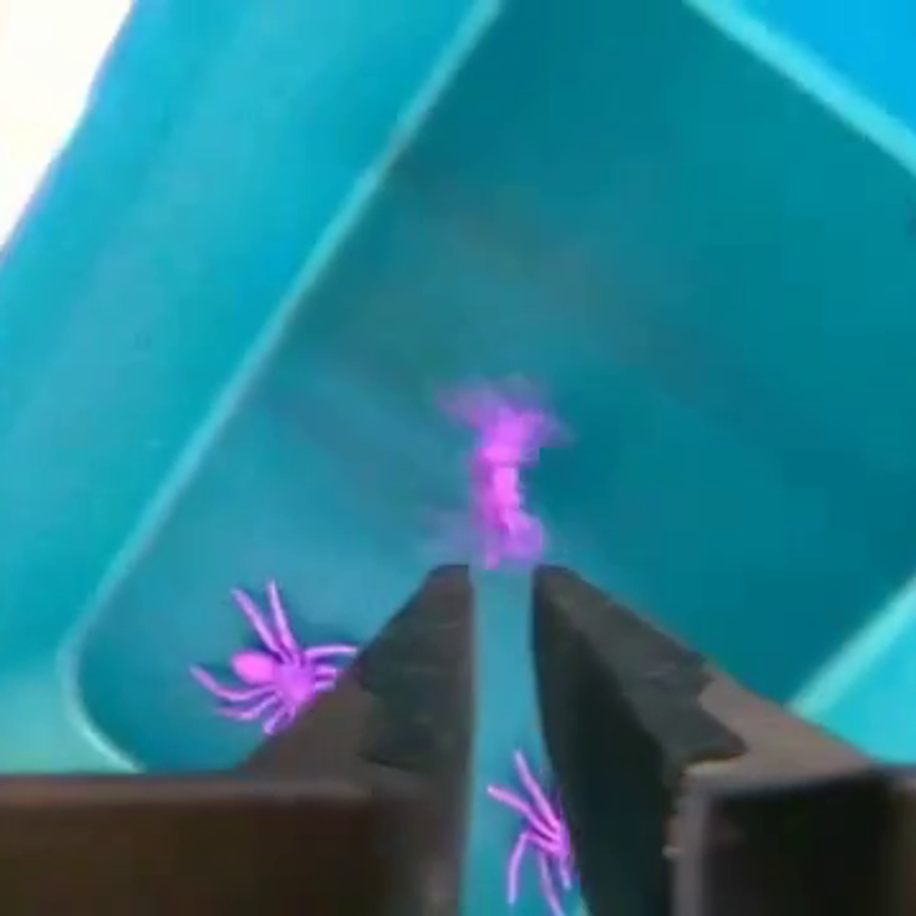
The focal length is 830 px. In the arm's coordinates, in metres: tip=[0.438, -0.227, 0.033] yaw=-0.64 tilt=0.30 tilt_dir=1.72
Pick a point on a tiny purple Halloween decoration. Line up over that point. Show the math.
Tiny purple Halloween decoration: pixel (515, 428)
Spot straight below the gripper: (537, 536)
Offset right in the picture ≈ -0.004 m
Offset up in the picture ≈ 0.018 m
Picture right, in the arm's axes = (cos(yaw), sin(yaw)) = (cos(-0.64), sin(-0.64)) = (0.802, -0.597)
Picture up, in the arm's axes = (-sin(yaw), cos(yaw)) = (0.597, 0.802)
Move = offset right × picture right + offset up × picture up = -0.004 × (0.802, -0.597) + 0.018 × (0.597, 0.802) = (0.008, 0.017) m
Goal = tip + move = (0.438, -0.227) + (0.008, 0.017) = (0.446, -0.210) m
Length of the move = √(0.008² + 0.017²) = 0.019 m
Lined up before moving (within 0.02 m)? 0.019 < 0.02, so yes
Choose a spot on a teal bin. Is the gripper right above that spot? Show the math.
Teal bin: pixel (385, 202)
Spot straight below the gripper: (537, 536)
Offset right in the picture ≈ -0.026 m
Offset up in the picture ≈ 0.055 m
Picture right, in the arm's axes = (cos(yaw), sin(yaw)) = (cos(-0.64), sin(-0.64)) = (0.802, -0.597)
Picture up, in the arm's axes = (-sin(yaw), cos(yaw)) = (0.597, 0.802)
Move = offset right × picture right + offset up × picture up = -0.026 × (0.802, -0.597) + 0.055 × (0.597, 0.802) = (0.012, 0.060) m
Goal = tip + move = (0.438, -0.227) + (0.012, 0.060) = (0.450, -0.167) m
Length of the move = √(0.012² + 0.060²) = 0.061 m
Lined up (within 0.02 m)? 0.061 ≥ 0.02, so no
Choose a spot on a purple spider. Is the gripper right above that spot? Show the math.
Purple spider: pixel (283, 673)
Spot straight below the gripper: (537, 536)
Offset right in the picture ≈ -0.047 m
Offset up in the picture ≈ -0.029 m
Picture right, in the arm's axes = (cos(yaw), sin(yaw)) = (cos(-0.64), sin(-0.64)) = (0.802, -0.597)
Picture up, in the arm's axes = (-sin(yaw), cos(yaw)) = (0.597, 0.802)
Move = offset right × picture right + offset up × picture up = -0.047 × (0.802, -0.597) + (-0.029) × (0.597, 0.802) = (-0.055, 0.005) m
Goal = tip + move = (0.438, -0.227) + (-0.055, 0.005) = (0.383, -0.222) m
Length of the move = √((-0.055)² + 0.005²) = 0.055 m
Lined up (within 0.02 m)? 0.055 ≥ 0.02, so no
